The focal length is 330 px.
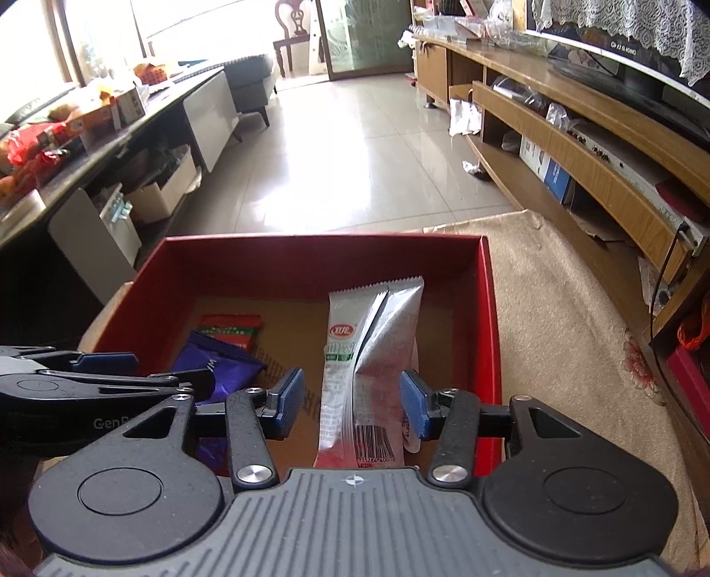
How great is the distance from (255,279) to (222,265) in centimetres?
3.3

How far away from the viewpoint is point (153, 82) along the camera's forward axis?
1.19 m

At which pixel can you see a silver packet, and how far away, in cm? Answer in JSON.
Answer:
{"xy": [370, 355], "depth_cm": 17.8}

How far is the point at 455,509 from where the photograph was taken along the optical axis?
0.05 m

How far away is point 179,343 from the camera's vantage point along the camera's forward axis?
0.28 metres

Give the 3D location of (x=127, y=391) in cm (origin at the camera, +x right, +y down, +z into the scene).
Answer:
(-9.2, 3.7, 10.8)

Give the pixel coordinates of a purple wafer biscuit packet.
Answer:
[217, 369]

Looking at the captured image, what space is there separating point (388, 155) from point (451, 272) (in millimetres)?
967

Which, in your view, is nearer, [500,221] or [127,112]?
[500,221]

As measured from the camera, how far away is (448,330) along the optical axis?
245 millimetres

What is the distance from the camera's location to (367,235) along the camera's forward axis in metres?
0.23

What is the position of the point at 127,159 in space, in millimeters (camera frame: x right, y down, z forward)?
(-614, -379, 681)

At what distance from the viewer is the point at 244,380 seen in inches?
8.62

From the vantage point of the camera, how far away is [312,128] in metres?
1.37

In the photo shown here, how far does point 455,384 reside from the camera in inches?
8.49

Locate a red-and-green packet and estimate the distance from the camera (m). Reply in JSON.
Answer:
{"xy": [230, 329], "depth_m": 0.266}

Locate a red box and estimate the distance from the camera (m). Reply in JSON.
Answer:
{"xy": [490, 311], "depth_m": 0.173}

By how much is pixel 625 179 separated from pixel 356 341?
17.56 inches

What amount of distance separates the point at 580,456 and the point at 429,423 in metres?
0.05

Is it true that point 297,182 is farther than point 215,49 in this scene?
No

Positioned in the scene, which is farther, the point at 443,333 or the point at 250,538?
the point at 443,333
